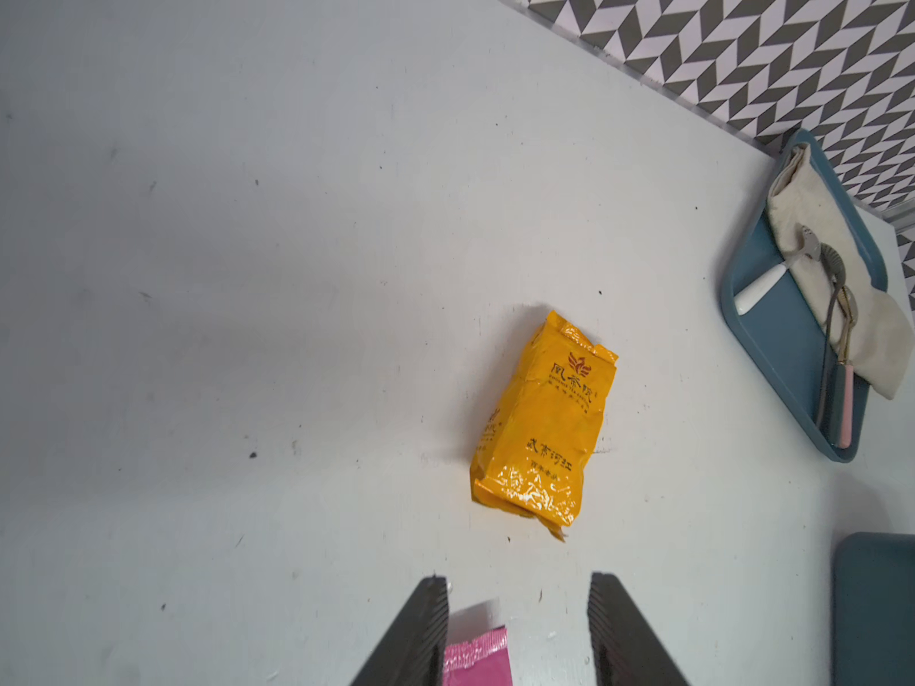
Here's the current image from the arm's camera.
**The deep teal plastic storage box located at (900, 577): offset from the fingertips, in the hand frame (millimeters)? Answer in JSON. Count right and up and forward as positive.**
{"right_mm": 331, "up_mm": -197, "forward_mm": 132}

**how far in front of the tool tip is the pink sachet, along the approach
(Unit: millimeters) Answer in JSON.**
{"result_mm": 39}

